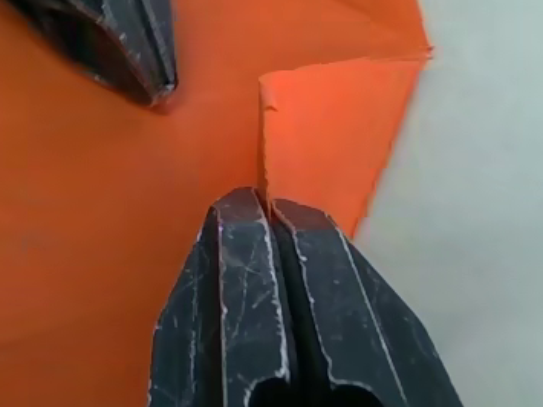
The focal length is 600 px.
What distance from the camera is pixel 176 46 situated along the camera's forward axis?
122mm

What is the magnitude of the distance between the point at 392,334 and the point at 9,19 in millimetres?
96

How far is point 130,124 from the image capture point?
11.4 cm

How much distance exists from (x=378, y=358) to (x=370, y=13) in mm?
98

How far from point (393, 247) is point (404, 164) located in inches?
0.73

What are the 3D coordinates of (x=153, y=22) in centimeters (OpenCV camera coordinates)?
(-2.3, -3.5, 11.1)

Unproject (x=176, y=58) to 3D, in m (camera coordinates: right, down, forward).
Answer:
(-0.020, -0.030, 0.121)

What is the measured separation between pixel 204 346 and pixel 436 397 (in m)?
0.02

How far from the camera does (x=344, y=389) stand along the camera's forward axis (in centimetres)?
6.1

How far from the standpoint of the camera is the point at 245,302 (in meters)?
0.07

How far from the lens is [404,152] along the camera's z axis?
132mm

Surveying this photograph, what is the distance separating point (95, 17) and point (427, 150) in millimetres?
78

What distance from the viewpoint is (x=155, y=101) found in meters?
0.12

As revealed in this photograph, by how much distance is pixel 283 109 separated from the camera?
4.66 inches

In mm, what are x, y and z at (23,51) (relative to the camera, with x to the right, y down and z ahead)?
(-49, -30, 114)

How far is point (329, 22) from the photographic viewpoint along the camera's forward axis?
0.14m

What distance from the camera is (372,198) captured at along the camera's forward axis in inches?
4.81
